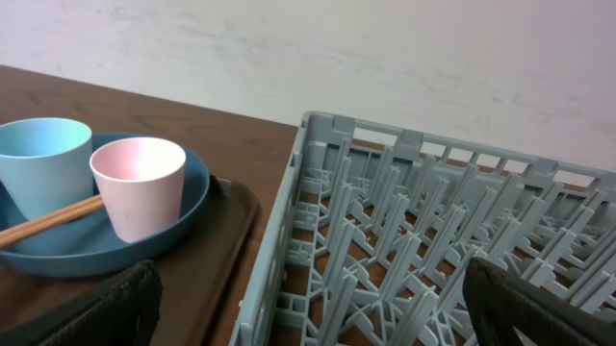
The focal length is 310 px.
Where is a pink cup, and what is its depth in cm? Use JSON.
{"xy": [138, 163], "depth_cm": 30.6}
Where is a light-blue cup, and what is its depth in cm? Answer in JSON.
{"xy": [45, 143], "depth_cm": 29.9}
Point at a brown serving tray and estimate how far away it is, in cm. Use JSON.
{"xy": [195, 263], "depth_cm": 29.3}
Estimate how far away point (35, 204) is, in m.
0.27
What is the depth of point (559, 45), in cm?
50.5
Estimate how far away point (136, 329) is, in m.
0.08
